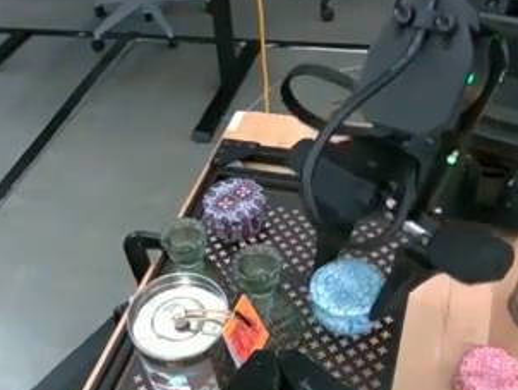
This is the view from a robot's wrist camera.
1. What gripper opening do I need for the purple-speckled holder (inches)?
2.4 inches
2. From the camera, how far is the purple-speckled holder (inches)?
21.3 inches
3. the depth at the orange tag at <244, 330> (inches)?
16.1 inches
